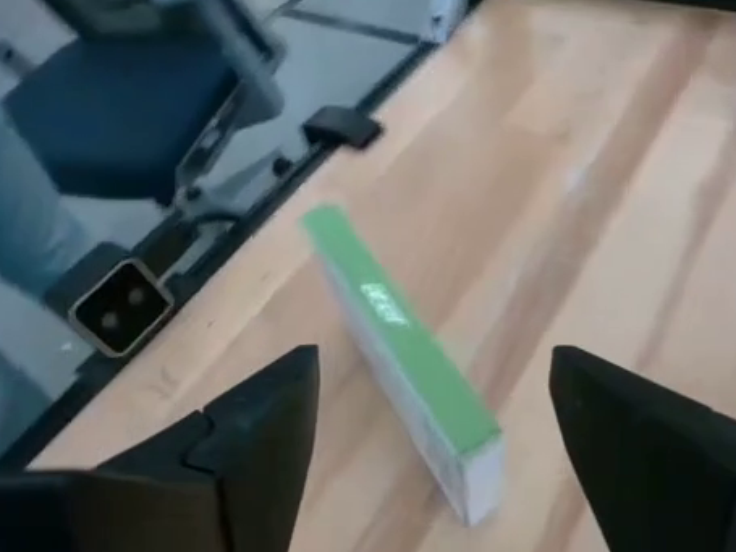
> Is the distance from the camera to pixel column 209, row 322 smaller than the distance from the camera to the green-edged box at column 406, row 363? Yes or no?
No.
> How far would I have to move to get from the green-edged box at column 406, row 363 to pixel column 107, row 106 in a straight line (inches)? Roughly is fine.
Around 44 in, point to point.
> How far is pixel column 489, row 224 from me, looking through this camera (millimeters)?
That's 306 mm.
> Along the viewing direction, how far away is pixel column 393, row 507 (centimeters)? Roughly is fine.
Approximately 22 cm.
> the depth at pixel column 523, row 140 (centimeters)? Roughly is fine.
It's roughly 34 cm from the lens.
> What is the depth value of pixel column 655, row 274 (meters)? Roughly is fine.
Its depth is about 0.26 m.
